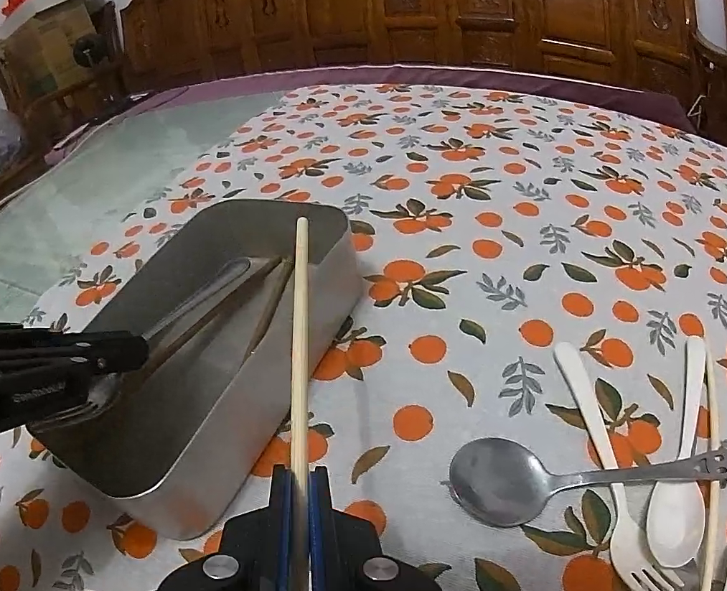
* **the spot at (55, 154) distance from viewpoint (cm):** 128.6
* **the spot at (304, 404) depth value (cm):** 13.3
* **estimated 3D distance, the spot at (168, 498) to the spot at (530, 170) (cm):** 39.3
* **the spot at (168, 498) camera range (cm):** 15.2
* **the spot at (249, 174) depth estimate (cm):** 46.0
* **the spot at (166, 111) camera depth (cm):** 81.2
